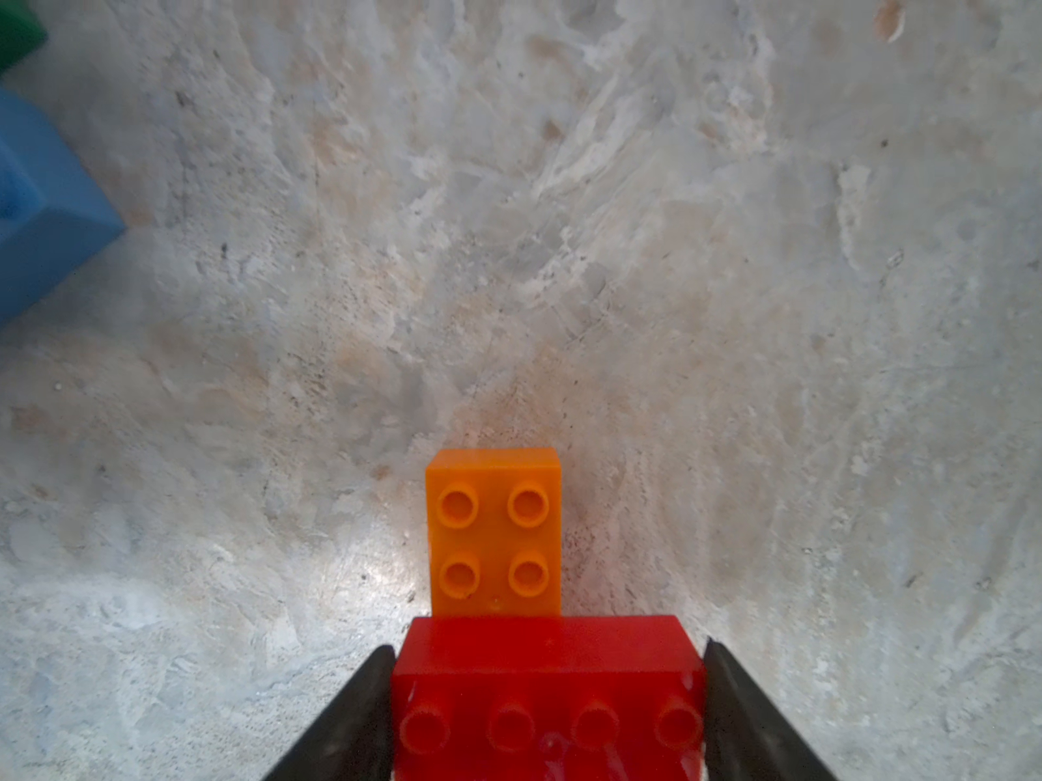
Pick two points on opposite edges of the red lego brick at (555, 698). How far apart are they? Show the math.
Actual size: about 5.7 cm
Opposite edges: (392, 698), (704, 698)
Apparent size = 704 - 392 = 312 px
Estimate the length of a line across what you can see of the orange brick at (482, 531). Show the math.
Actual size: about 2.8 cm
Opposite edges: (429, 532), (560, 531)
Apparent size = sqrt((560 - 429)^2 + (532 - 531)^2) = 131 px
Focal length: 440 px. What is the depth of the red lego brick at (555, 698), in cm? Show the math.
Depth = focal length * actual size / apparent size = 440 * 5.7 / 312 = 8.0 cm
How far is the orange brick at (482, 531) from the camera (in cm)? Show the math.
Depth = focal length * actual size / apparent size = 440 * 2.8 / 131 = 9.4 cm
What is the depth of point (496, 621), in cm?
9.2
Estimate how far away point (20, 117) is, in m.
0.100
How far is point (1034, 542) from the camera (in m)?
0.133
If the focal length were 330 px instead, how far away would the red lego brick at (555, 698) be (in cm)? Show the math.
Depth = focal length * actual size / apparent size = 330 * 5.7 / 312 = 6.0 cm
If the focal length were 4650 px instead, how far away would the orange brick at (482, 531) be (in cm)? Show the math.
Depth = focal length * actual size / apparent size = 4650 * 2.8 / 131 = 99.4 cm
